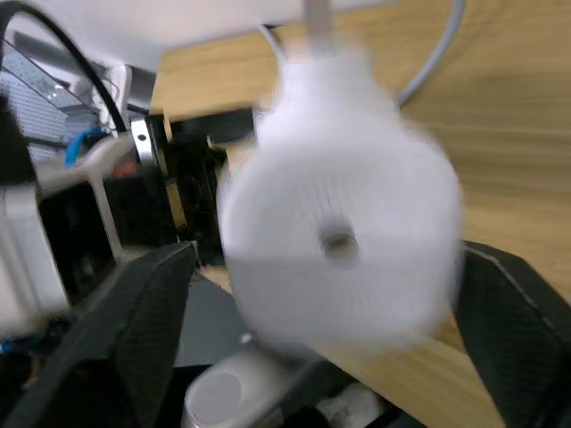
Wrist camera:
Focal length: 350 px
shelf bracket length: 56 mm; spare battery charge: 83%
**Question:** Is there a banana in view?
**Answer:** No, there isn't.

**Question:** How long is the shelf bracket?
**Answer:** 56 mm

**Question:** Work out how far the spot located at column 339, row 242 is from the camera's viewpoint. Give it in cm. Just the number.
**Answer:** 8.3

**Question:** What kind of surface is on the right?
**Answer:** A light brown wooden surface.

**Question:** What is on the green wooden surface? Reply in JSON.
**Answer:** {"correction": "The wooden surface is light brown, not green.", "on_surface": "a pale cable"}

